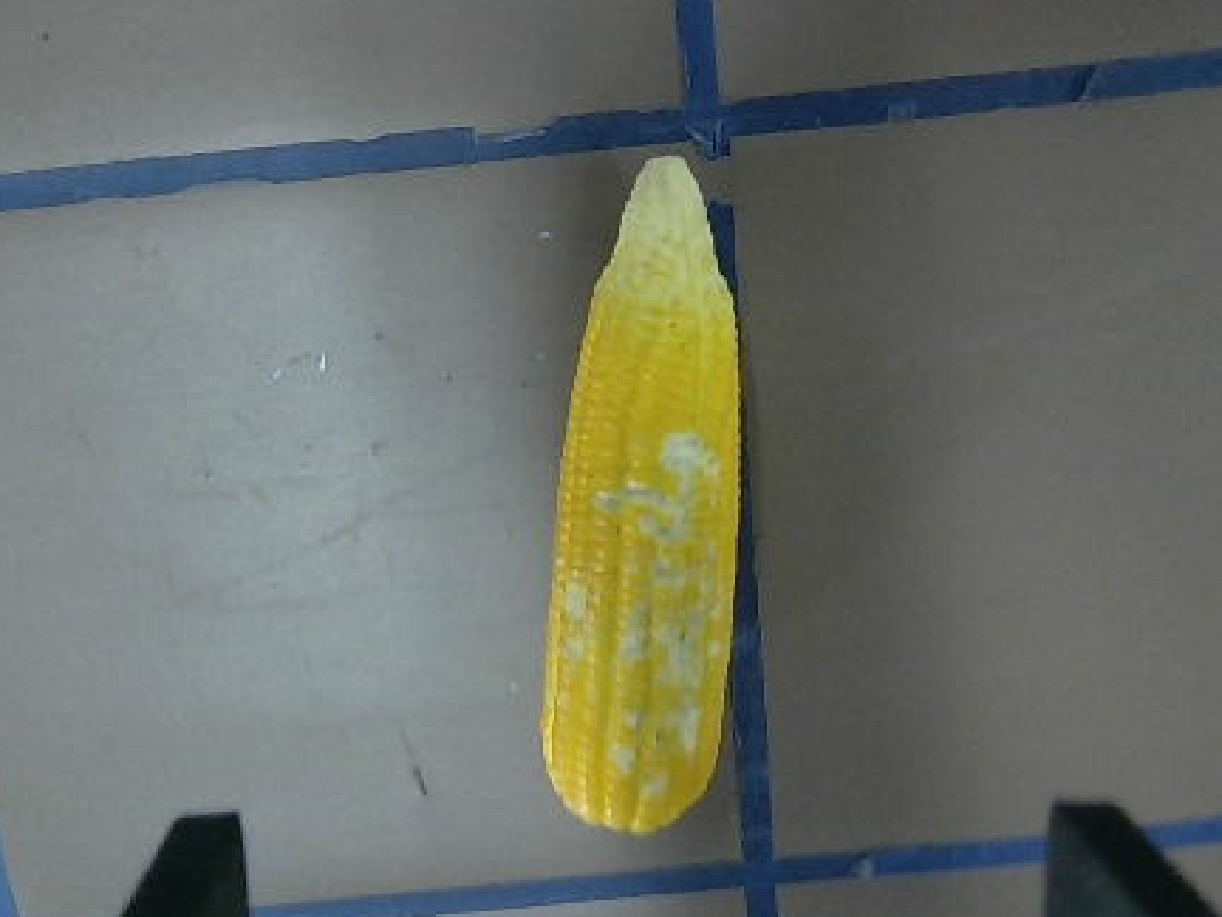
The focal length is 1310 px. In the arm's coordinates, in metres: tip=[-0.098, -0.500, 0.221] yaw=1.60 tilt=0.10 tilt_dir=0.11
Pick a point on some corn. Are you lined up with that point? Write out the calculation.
Corn: pixel (649, 485)
Where the gripper would land: (580, 442)
Offset right in the image ≈ 0.017 m
Offset up in the image ≈ -0.010 m
Image right, in the arm's axes = (cos(yaw), sin(yaw)) = (cos(1.60), sin(1.60)) = (-0.029, 1.000)
Image up, in the arm's axes = (-sin(yaw), cos(yaw)) = (-1.000, -0.029)
Move = offset right * image right + offset up * image up = 0.017 * (-0.029, 1.000) + (-0.010) * (-1.000, -0.029) = (0.010, 0.017) m
Target = tip + move = (-0.098, -0.500) + (0.010, 0.017) = (-0.088, -0.483) m
Length of the move = sqrt(0.010^2 + 0.017^2) = 0.01972 m
Lined up (within 0.02 m)? 0.01972 < 0.02, so yes
